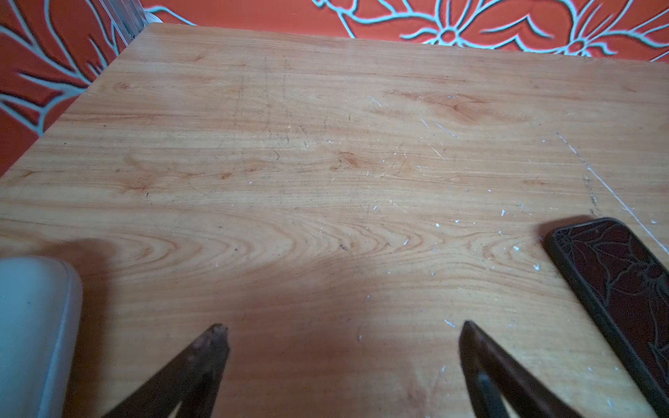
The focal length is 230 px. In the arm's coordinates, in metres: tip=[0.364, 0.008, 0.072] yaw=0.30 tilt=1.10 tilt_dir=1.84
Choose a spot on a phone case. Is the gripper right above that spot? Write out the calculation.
Phone case: at (609, 325)
Going straight down, the gripper lands at: (332, 352)
Offset right in the picture ≈ 0.183 m
Offset up in the picture ≈ 0.014 m
Picture right, in the arm's axes = (cos(yaw), sin(yaw)) = (cos(0.30), sin(0.30)) = (0.955, 0.296)
Picture up, in the arm's axes = (-sin(yaw), cos(yaw)) = (-0.296, 0.955)
Move = offset right × picture right + offset up × picture up = 0.183 × (0.955, 0.296) + 0.014 × (-0.296, 0.955) = (0.171, 0.068) m
Goal = tip + move = (0.364, 0.008) + (0.171, 0.068) = (0.535, 0.076) m
Length of the move = √(0.171² + 0.068²) = 0.184 m
Lined up (within 0.02 m)? 0.184 ≥ 0.02, so no
